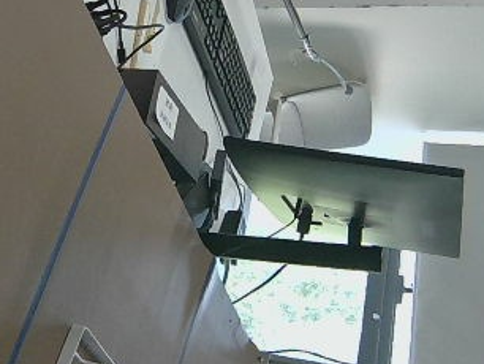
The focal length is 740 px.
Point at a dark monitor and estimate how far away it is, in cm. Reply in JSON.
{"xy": [407, 203], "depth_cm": 104.1}
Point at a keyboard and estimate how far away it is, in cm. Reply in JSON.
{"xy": [209, 30], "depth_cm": 131.6}
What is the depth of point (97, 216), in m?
0.762
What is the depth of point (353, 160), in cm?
96.2
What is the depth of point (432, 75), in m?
2.487
